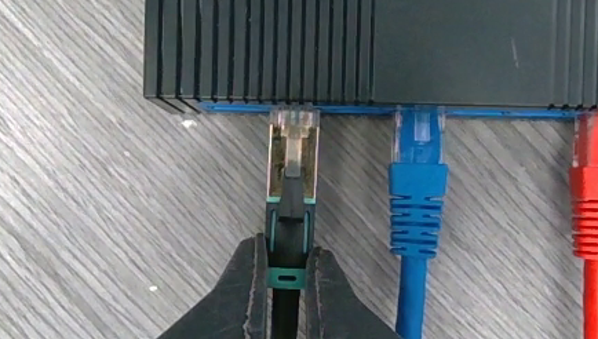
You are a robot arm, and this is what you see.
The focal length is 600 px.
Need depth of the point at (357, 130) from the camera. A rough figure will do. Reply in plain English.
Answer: Around 6 inches.
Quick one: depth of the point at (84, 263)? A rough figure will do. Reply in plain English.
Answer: Estimated at 6 inches.
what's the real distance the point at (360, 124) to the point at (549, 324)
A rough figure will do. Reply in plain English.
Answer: About 3 inches.
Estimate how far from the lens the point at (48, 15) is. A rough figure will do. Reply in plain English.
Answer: Close to 6 inches.
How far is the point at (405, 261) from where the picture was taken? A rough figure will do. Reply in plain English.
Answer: Approximately 6 inches.
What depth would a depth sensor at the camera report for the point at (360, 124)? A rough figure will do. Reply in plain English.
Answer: Maybe 6 inches.
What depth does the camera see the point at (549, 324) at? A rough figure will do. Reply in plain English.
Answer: It's about 6 inches away.
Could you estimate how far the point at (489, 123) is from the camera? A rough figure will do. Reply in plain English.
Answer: The depth is 6 inches.
